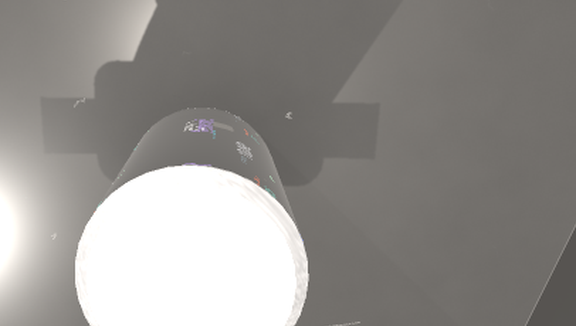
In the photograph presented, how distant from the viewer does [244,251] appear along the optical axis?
0.556ft

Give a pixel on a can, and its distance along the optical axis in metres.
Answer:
(193, 251), 0.168 metres

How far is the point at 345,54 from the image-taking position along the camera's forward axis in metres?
0.28

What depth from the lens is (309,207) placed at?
29.7cm

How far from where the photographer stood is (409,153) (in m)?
0.30

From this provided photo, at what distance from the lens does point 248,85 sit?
28.2 cm
